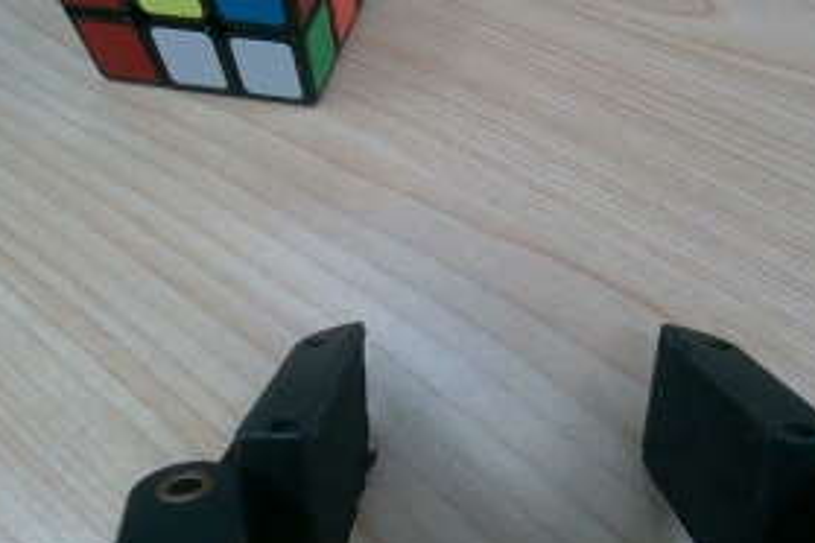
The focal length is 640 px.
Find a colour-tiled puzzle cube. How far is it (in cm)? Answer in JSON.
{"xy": [235, 48], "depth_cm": 13.9}
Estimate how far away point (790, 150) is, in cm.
14.3
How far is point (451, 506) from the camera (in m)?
0.104
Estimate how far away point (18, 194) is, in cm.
13.8
